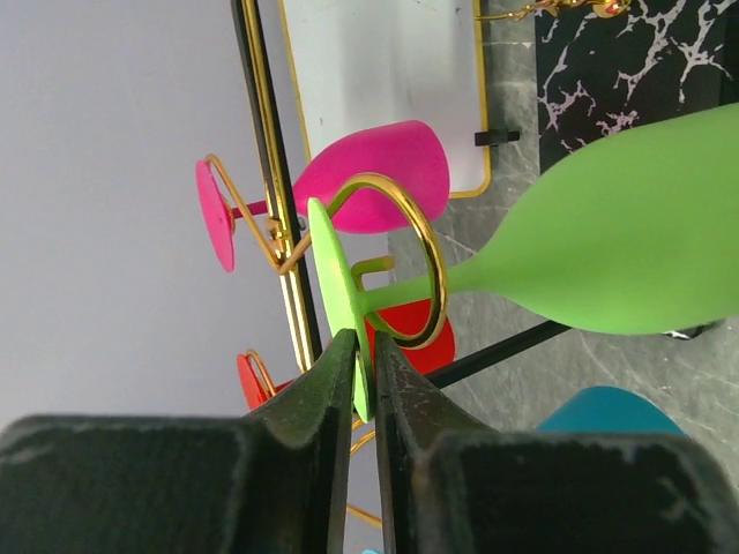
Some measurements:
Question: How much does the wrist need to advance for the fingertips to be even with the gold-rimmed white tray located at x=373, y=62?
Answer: Around 37.8cm.

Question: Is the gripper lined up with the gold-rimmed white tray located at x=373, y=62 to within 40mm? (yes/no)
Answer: No.

